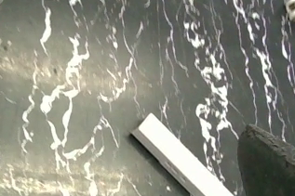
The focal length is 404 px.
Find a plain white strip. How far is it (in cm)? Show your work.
Position in the image: (185, 166)
Opposite edges: (175, 179), (196, 157)
Size in pixels = √((196 - 175)² + (179 - 157)²) = 30 px
Physical size ≈ 3.8 cm
Depth = focal length × physical size / size in pixels = 404 × 3.8 / 30 = 51.2 cm
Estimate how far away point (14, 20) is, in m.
0.49
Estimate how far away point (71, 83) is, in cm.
48.9
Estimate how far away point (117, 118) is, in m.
0.50
